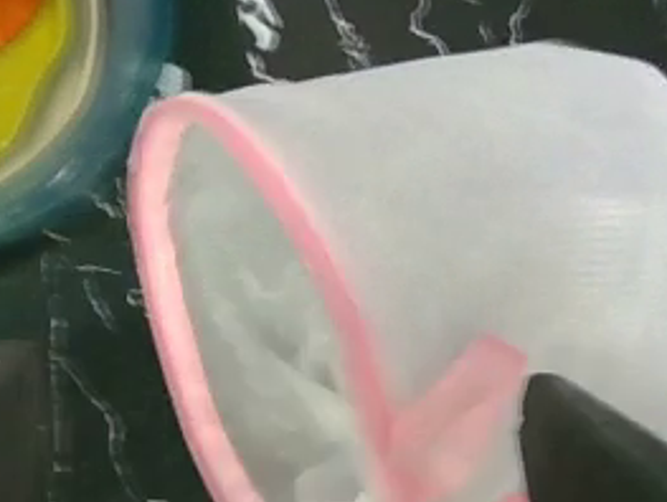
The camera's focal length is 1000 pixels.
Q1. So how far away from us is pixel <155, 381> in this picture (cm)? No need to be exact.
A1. It's roughly 38 cm from the lens.

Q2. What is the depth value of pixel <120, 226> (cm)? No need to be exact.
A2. It's about 40 cm away.

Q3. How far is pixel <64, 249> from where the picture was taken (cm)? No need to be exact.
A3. Approximately 40 cm.

